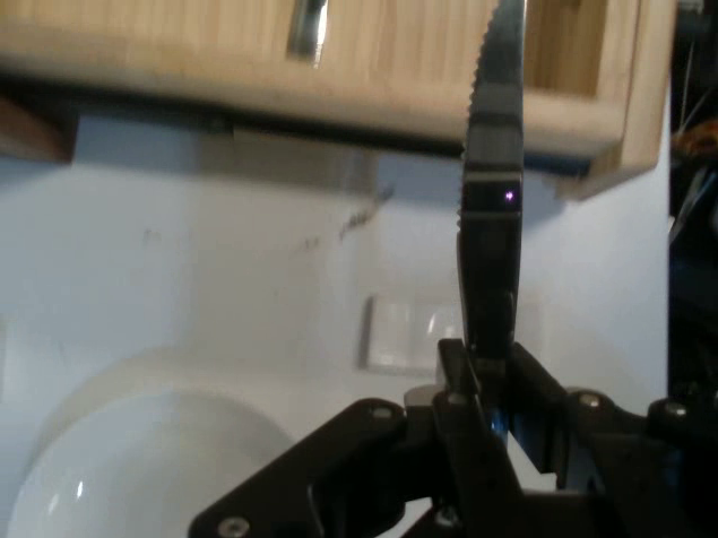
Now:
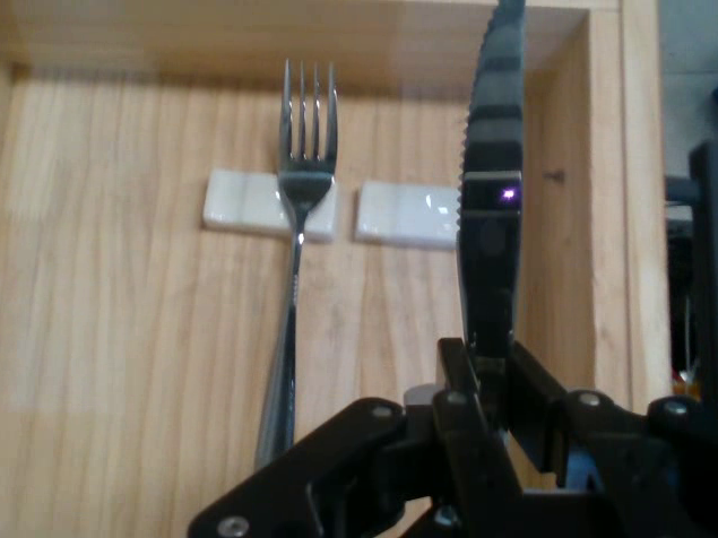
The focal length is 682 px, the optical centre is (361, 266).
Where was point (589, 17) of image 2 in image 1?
out of view
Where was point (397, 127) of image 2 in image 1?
out of view
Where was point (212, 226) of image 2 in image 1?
out of view
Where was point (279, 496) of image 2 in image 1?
on the gripper
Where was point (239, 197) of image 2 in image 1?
out of view
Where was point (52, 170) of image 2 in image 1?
out of view
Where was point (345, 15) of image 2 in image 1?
out of view
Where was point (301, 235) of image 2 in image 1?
out of view
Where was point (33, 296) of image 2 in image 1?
out of view
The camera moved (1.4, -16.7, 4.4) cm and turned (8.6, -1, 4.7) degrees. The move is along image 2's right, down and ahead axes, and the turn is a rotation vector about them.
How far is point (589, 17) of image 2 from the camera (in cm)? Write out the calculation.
Same point in image 1: out of view, so can't triangulate
Estimated depth ≈ 33.4 cm
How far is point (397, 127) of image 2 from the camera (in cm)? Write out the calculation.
Same point in image 1: out of view, so can't triangulate
Estimated depth ≈ 41.0 cm
